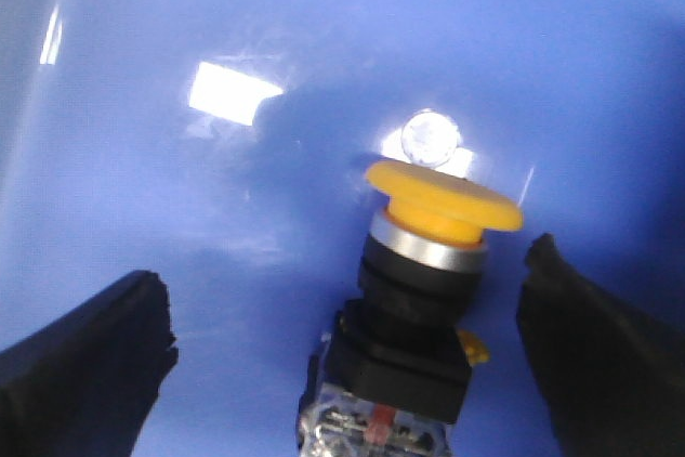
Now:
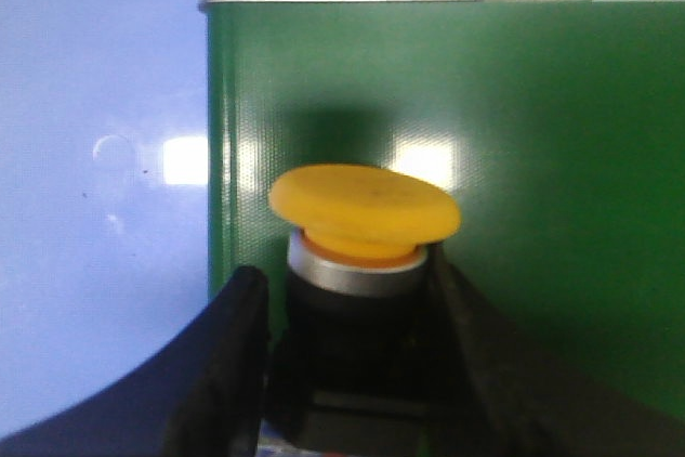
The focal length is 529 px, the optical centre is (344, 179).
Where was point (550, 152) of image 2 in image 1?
out of view
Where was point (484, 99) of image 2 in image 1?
out of view
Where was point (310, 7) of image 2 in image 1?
out of view
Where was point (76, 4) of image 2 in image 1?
out of view
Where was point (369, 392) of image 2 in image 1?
moved
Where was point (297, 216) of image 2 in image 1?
moved
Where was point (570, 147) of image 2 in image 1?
out of view
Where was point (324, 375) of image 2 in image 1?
moved
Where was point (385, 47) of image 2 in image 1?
out of view
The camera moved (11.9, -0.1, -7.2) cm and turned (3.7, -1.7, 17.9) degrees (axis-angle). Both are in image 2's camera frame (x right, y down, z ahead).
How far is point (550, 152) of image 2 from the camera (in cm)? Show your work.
Same point in image 1: out of view, so can't triangulate
Depth by eye ~ 15.7 cm
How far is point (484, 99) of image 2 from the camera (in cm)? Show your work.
Same point in image 1: out of view, so can't triangulate
Depth by eye ~ 15.7 cm
